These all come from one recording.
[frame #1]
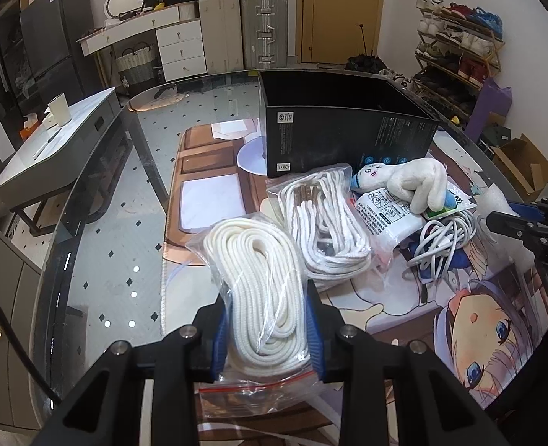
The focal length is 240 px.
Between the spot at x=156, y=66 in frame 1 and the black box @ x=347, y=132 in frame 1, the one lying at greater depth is the spot at x=156, y=66 in frame 1.
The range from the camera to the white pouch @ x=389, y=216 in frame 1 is 0.16 m.
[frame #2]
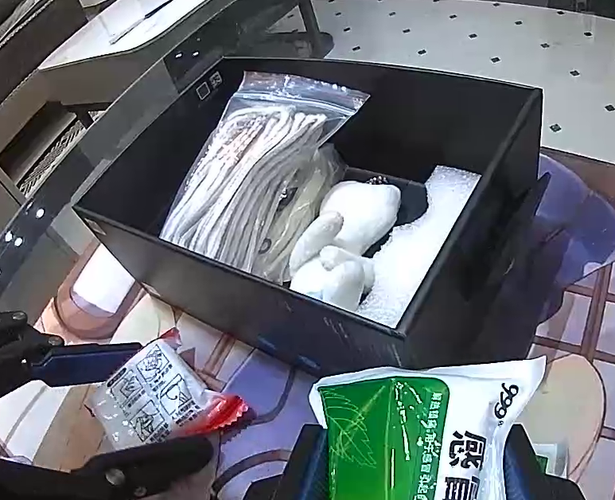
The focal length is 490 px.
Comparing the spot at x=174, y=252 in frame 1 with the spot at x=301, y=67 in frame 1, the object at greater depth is the spot at x=301, y=67 in frame 1.
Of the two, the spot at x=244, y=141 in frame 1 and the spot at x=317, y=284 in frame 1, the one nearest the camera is the spot at x=317, y=284 in frame 1.
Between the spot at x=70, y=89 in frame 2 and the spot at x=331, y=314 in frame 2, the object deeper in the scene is the spot at x=70, y=89 in frame 2.
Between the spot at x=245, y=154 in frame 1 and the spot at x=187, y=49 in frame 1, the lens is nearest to the spot at x=245, y=154 in frame 1.
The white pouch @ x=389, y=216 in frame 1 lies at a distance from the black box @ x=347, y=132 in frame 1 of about 0.08 m.
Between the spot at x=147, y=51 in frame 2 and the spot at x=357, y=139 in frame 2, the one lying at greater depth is the spot at x=147, y=51 in frame 2.
